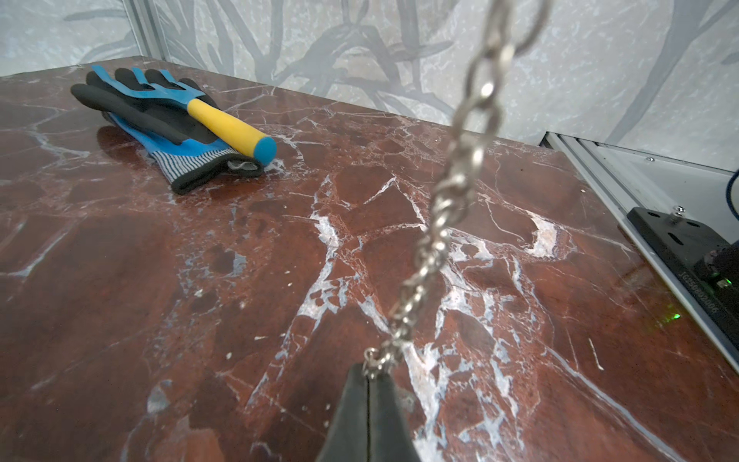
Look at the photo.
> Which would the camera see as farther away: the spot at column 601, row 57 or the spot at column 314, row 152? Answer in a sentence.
From the camera's viewpoint, the farther of the spot at column 601, row 57 and the spot at column 314, row 152 is the spot at column 601, row 57.
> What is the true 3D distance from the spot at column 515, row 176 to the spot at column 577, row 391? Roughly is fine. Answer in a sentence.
The actual distance between the spot at column 515, row 176 and the spot at column 577, row 391 is close to 22 cm.
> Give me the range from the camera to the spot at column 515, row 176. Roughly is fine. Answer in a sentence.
The z-distance from the camera to the spot at column 515, row 176 is 30 cm.
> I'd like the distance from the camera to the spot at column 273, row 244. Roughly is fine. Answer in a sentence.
The camera sees the spot at column 273, row 244 at a depth of 18 cm.
